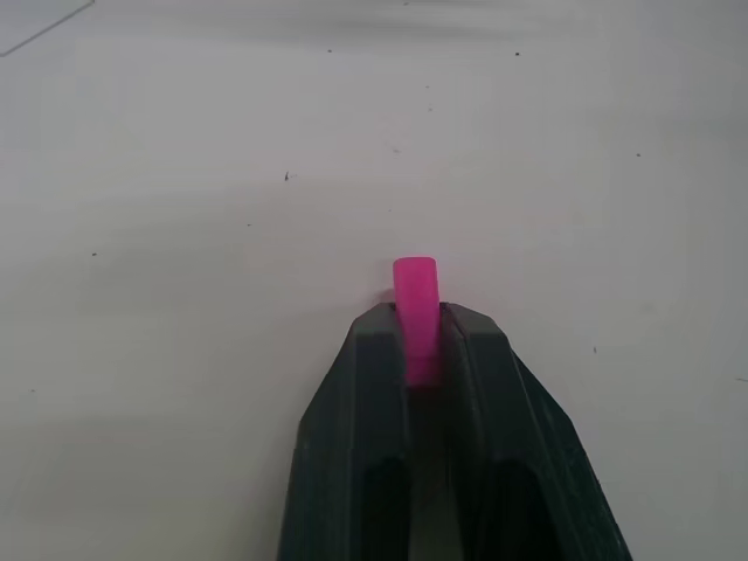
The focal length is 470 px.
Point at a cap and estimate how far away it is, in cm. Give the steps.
Pixel: (417, 307)
Edges: (414, 258), (421, 386)
Size in pixels = sqrt((421 - 414)**2 + (386 - 258)**2) = 128 px
Physical size ~ 2.6 cm
Depth = focal length * physical size / size in pixels = 470 * 2.6 / 128 = 9.5 cm
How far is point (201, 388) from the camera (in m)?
0.09
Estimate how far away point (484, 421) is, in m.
0.06
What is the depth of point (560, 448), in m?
0.06
